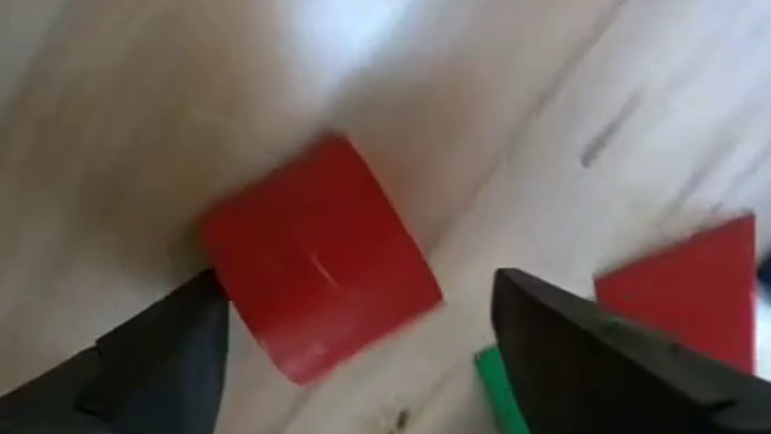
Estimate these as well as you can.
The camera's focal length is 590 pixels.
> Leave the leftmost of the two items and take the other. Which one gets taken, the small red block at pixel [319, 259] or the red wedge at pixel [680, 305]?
the red wedge
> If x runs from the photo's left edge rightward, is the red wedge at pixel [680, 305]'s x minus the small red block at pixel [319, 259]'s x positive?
yes
